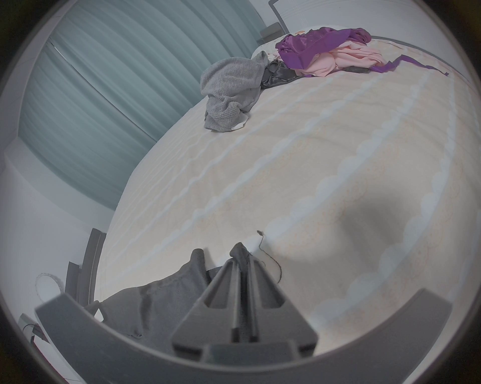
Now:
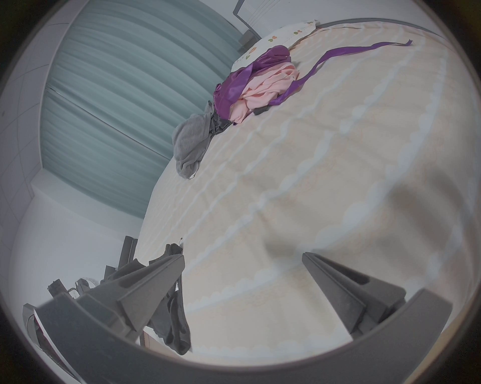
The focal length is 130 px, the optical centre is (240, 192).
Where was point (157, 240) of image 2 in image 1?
[143, 238]
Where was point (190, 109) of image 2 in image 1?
[193, 88]
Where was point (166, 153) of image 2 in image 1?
[153, 134]
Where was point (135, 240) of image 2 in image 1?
[103, 235]
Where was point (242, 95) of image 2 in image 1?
[336, 49]
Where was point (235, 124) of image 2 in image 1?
[313, 76]
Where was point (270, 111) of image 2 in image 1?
[374, 74]
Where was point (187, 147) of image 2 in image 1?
[234, 86]
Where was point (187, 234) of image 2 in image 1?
[293, 217]
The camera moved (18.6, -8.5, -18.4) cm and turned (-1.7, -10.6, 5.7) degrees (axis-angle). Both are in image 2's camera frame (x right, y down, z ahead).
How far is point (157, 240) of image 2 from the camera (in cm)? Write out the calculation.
Same point in image 1: (143, 238)
Lens distortion: too large to triangulate
Depth by eye: about 45.8 cm
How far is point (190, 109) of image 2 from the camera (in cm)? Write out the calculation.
Same point in image 1: (193, 88)
Lens distortion: too large to triangulate
Depth by eye: about 126.4 cm
